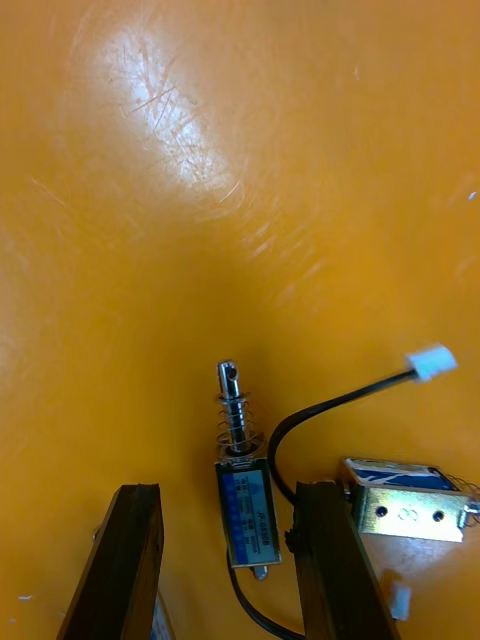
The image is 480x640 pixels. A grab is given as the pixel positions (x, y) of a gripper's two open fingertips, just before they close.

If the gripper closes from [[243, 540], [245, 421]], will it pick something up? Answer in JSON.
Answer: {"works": false, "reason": "too_narrow"}

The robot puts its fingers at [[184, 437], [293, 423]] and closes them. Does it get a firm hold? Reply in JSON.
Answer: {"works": false, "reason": "slips"}

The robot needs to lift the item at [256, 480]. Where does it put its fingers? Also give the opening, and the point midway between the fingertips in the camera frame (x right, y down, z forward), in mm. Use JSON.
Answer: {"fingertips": [[179, 493], [309, 472]], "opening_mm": 38, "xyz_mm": [4, 50, 113]}

